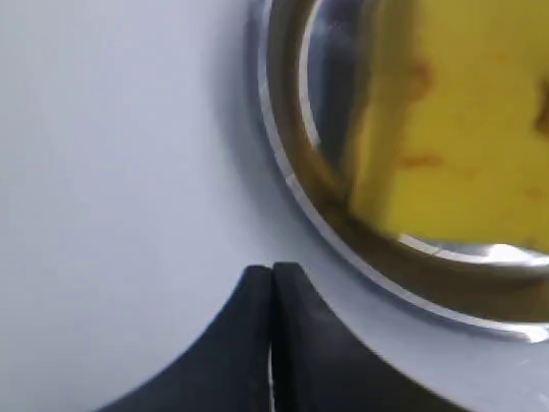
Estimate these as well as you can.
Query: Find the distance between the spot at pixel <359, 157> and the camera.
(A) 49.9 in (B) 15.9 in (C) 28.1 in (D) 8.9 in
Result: D
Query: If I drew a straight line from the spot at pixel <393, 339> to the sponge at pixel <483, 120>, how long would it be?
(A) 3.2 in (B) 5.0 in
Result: B
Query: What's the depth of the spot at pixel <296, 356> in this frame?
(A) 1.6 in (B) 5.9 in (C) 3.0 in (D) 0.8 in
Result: C
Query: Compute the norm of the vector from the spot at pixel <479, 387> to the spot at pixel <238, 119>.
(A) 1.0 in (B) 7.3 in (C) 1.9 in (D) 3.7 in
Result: B
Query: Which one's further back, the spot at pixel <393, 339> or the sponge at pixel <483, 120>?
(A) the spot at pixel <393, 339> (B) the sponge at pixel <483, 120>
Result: A
